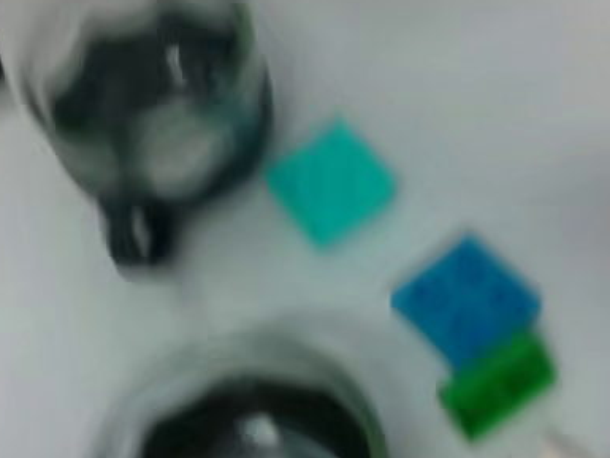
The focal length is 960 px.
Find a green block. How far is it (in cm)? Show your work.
Pixel: (491, 389)
Edge pixels: (451, 417), (545, 352)
Apparent span = √((545 − 451)² + (417 − 352)²) = 114 px
Real span ≈ 3.0 cm
Distance = focal length × real span ÷ apparent span = 960 × 3.0 ÷ 114 = 25.3 cm
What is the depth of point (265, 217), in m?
0.300
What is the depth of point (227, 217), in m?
0.303
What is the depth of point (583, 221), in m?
0.282
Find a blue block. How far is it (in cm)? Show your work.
Pixel: (465, 301)
Edge pixels: (431, 340), (504, 267)
Apparent span = √((504 − 431)² + (340 − 267)²) = 103 px
Real span ≈ 3.0 cm
Distance = focal length × real span ÷ apparent span = 960 × 3.0 ÷ 103 = 28.0 cm
